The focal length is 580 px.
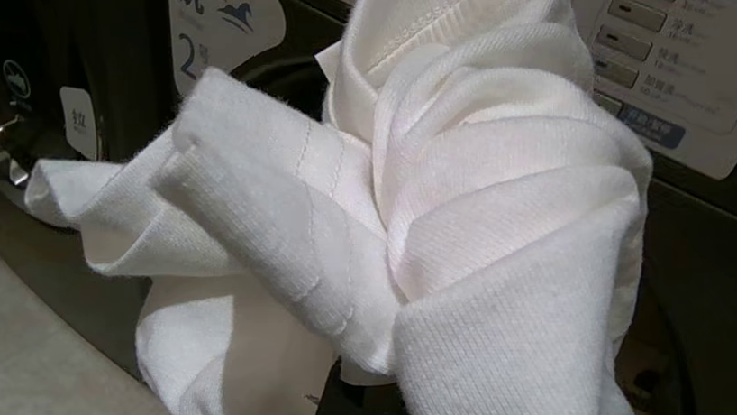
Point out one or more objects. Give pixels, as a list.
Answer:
- white knit garment [453,192]

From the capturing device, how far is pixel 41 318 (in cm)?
119.2

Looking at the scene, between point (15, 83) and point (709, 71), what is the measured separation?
2.831 ft

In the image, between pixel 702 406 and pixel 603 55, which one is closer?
pixel 603 55

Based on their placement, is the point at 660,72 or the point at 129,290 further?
the point at 129,290

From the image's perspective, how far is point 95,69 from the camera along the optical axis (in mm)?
690

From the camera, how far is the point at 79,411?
41.33 inches

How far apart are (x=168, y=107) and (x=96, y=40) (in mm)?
99

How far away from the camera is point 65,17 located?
677 millimetres

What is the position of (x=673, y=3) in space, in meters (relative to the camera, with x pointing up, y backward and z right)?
(0.098, -0.278, 0.146)

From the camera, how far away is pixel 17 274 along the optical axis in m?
1.254

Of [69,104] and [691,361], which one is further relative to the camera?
[69,104]

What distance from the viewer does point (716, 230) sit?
31.4cm

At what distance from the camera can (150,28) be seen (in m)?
0.638

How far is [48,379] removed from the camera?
1.090 metres

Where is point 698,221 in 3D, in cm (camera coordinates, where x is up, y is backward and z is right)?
(-0.8, -31.8, 18.6)

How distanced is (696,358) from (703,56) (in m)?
0.193

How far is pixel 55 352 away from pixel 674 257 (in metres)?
1.149
